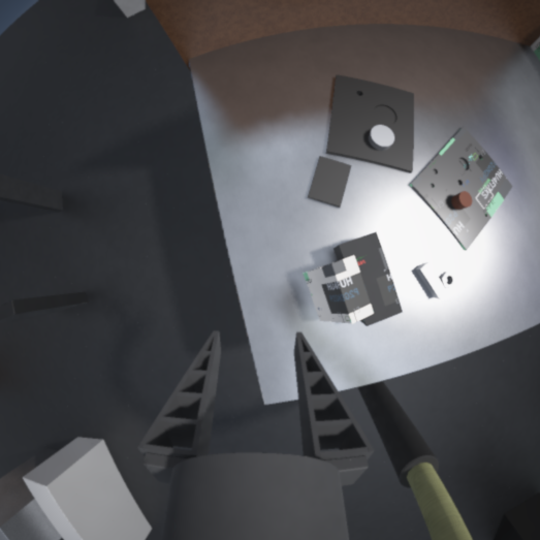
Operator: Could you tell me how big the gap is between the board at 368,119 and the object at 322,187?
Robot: approximately 1.1 cm
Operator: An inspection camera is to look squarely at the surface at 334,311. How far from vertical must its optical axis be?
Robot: approximately 68 degrees
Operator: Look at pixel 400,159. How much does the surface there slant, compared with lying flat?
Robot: approximately 0 degrees
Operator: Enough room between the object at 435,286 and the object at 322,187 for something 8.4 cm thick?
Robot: yes
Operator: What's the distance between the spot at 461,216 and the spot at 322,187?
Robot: approximately 25.4 cm
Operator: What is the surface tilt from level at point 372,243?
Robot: approximately 0 degrees
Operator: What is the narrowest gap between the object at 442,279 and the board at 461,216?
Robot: approximately 5.2 cm
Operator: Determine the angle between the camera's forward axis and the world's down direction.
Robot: approximately 6 degrees
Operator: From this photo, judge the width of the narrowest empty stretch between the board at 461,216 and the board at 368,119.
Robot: approximately 1.1 cm
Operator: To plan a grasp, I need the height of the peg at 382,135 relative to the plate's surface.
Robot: approximately 1.8 cm
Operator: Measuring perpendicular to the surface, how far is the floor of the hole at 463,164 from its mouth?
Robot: approximately 0.7 cm
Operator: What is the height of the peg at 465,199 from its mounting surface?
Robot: approximately 2.8 cm
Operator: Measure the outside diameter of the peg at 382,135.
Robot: approximately 4.1 cm
